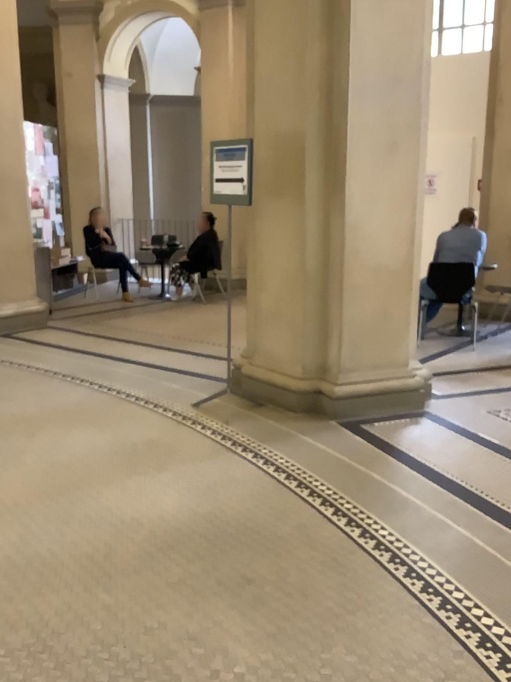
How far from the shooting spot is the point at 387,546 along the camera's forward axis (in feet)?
10.8

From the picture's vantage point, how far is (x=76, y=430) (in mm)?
4763

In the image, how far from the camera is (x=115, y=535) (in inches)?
133

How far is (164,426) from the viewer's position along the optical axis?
4.86 metres

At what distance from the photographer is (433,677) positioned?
7.92 ft

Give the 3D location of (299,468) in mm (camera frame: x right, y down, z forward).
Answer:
(240, 707, 4194)

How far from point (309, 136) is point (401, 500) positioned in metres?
2.50

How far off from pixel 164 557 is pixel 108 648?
668 millimetres

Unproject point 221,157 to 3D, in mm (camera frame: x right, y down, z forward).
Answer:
(-222, -1181, 4941)

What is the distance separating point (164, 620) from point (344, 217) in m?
2.97

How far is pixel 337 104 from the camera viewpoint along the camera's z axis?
4890 millimetres

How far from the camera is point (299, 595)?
2.89m

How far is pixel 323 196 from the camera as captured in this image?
5.02m

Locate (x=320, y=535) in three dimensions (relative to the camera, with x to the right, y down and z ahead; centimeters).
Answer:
(29, 88, 340)

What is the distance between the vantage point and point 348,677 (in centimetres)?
241
